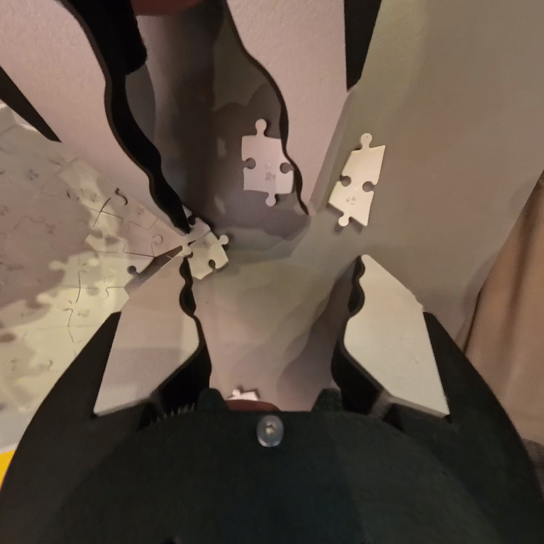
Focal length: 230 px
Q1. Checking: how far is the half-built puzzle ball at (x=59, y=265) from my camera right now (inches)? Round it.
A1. About 5 in.

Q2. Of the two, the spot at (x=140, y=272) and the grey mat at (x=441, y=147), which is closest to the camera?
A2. I'd say the grey mat at (x=441, y=147).

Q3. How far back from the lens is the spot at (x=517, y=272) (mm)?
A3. 146 mm, roughly.

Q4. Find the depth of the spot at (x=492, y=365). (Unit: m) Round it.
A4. Around 0.16 m.

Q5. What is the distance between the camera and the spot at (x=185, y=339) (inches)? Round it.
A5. Estimated at 3 in.

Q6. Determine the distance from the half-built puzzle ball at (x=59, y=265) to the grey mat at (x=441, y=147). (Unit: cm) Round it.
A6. Best guess: 21 cm.

